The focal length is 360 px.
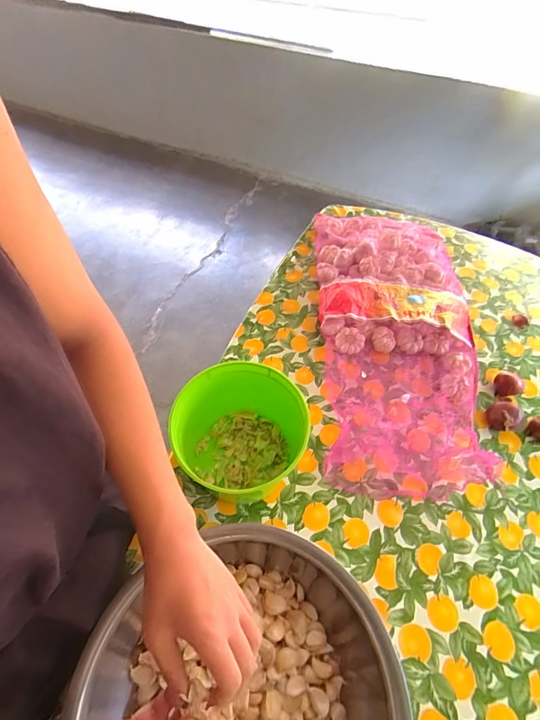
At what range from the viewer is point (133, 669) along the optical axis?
47.4 cm

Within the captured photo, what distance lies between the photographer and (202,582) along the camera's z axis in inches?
13.50

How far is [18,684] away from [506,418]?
82.5 centimetres

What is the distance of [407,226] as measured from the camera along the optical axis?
1046 mm

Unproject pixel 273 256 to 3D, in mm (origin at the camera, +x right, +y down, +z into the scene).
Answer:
(17, -554, 1928)

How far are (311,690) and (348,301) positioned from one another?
679 millimetres

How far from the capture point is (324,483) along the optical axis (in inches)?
25.87

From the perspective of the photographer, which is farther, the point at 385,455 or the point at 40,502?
the point at 385,455

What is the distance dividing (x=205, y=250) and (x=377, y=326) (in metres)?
1.397

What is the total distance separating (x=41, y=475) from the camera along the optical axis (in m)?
0.280

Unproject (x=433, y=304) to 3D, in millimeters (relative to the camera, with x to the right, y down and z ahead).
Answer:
(371, -126, 817)

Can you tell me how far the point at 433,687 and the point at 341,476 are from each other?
30.9cm

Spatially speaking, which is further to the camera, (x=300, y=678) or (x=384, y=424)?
(x=384, y=424)

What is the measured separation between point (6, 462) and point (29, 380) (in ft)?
0.208

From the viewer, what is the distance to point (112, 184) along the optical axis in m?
2.293

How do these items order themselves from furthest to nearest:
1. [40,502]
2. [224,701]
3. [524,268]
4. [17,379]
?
[524,268] → [224,701] → [40,502] → [17,379]

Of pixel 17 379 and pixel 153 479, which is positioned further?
pixel 153 479

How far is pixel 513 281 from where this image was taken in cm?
98.4

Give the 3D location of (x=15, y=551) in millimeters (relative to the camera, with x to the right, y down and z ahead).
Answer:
(-176, 132, 249)

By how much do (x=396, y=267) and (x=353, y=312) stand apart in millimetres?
218

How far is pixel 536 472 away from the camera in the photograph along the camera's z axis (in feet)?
2.287

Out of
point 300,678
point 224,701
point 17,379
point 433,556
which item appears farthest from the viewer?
point 433,556

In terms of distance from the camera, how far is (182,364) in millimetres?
1672
